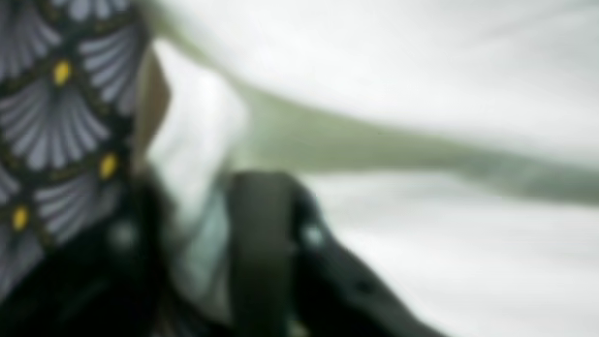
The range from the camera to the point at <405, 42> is 12 cm.
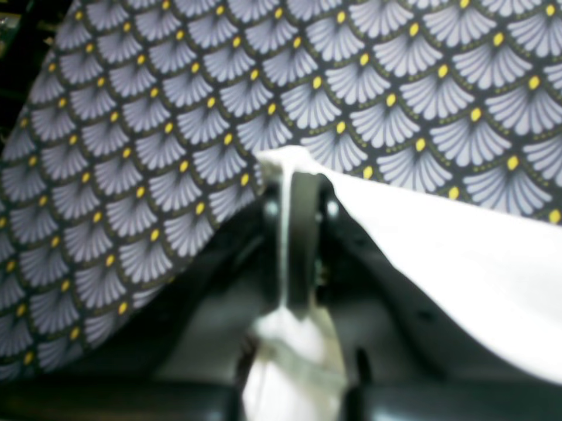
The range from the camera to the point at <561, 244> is 12 cm.
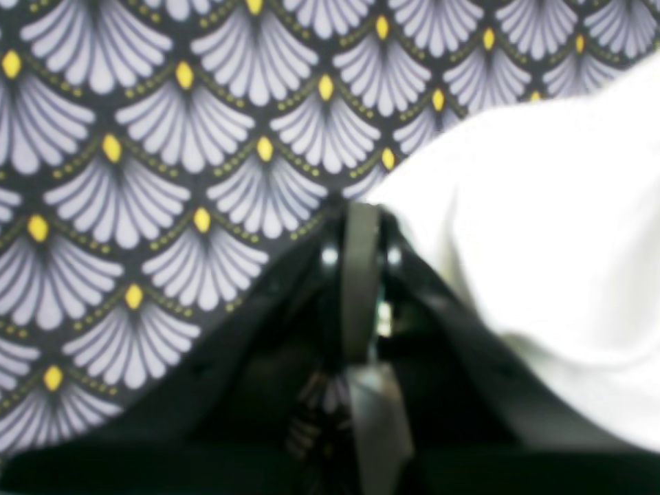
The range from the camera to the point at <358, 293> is 10 cm.
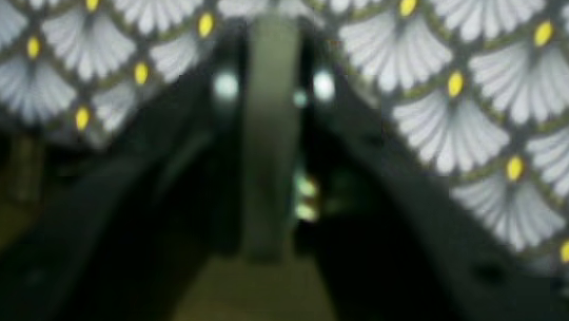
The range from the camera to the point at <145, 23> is 18 cm.
